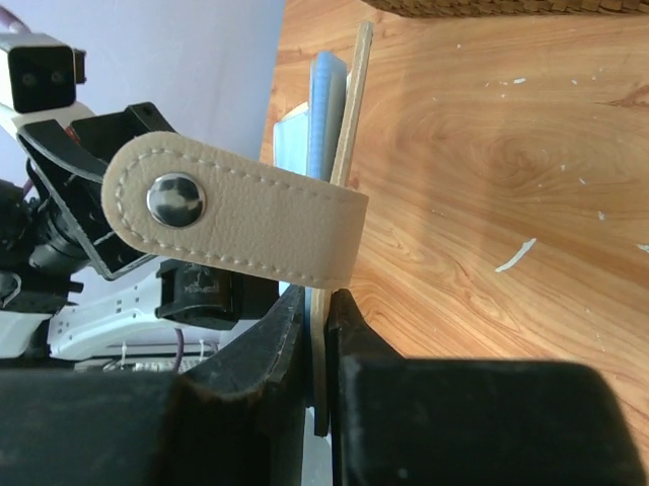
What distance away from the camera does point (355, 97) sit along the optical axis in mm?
110

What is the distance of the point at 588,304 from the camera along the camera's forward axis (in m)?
0.209

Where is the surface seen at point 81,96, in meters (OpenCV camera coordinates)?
(-0.365, -0.221, 0.660)

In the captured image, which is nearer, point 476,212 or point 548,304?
point 548,304

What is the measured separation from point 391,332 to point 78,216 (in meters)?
0.239

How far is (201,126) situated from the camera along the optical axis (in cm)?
73.4

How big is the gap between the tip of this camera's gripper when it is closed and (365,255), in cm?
25.7

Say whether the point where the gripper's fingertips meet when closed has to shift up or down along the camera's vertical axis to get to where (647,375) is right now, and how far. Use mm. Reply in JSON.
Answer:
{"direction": "down", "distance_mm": 40}

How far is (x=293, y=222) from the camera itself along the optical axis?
0.092 metres

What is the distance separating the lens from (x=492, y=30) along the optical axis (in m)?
0.279

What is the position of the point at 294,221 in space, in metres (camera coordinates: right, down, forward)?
(-0.006, -0.005, 0.092)

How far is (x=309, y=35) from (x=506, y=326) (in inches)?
18.63

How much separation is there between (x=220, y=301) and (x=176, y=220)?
16.23 inches

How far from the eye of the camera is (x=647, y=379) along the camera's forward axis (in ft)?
0.601

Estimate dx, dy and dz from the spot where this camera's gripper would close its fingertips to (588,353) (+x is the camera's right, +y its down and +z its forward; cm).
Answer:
(13.0, 3.7, 5.8)

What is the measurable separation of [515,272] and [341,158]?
18.2 cm

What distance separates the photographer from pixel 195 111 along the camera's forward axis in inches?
28.46

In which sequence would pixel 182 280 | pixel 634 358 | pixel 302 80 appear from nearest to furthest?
pixel 634 358, pixel 182 280, pixel 302 80

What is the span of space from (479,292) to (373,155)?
0.591 ft

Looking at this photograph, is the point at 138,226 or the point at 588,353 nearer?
the point at 138,226

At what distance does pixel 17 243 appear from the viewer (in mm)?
315

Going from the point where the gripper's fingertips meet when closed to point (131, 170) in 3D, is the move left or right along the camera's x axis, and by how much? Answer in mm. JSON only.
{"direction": "left", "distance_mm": 34}

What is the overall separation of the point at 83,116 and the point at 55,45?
45 mm

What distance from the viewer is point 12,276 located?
0.350m

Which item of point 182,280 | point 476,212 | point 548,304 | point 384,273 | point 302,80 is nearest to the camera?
point 548,304

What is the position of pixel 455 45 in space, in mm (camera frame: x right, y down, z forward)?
(96, -144, 311)
